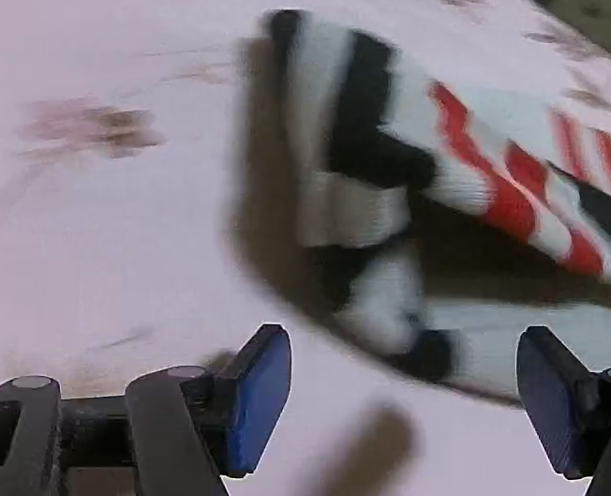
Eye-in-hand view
Taking depth into account, what's the distance between the surface at (188,279) and the surface at (93,177)? Tell me briefly.
=> About 3.9 cm.
the surface at (188,279) or the surface at (287,152) nearer to camera
Answer in a sentence.
=> The surface at (188,279) is closer.
Depth estimate for the surface at (235,317), please. Answer in a sentence.
=> The surface at (235,317) sits about 17.2 cm away.
What's the depth of the surface at (110,383) in this frame? Tell me briefly.
=> Close to 14.4 cm.
Depth estimate for the surface at (330,168), please. Answer in a sentence.
=> The surface at (330,168) sits about 18.9 cm away.
The surface at (287,152) is how far from the surface at (235,317)? Tell me briefly.
=> 7.3 cm or so.
Is the separation between the surface at (428,271) and the camera under 10 cm? Return a boolean.
=> False
